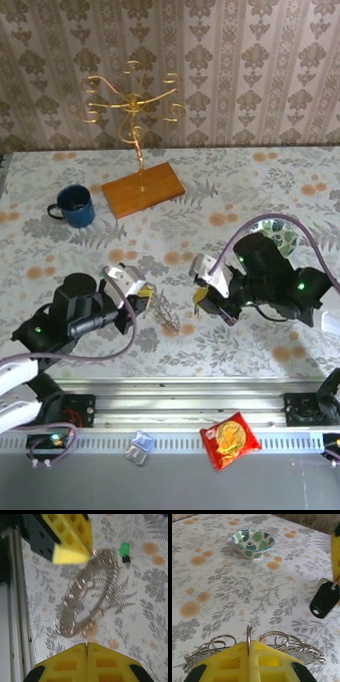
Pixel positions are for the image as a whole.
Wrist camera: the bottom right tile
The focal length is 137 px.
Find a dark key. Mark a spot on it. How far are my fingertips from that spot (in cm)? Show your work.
Where the fingertips would meet: at (248, 648), depth ≈ 9.4 cm
Dark key: at (325, 599), depth ≈ 13.2 cm
Forward = object depth - fingertip depth = 13.2 - 9.4 = 3.8 cm
Right of the fingertips ≈ 7.5 cm
Down from the fingertips ≈ -3.3 cm
Straight-line distance = sqrt(forward^2 + right^2 + down^2) = sqrt(3.8^2 + 7.5^2 + (-3.3)^2) = 9.0 cm
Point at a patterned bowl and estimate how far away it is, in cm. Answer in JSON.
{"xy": [253, 542], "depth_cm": 44.2}
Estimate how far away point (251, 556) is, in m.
0.382
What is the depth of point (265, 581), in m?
0.361
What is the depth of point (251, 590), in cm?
33.7
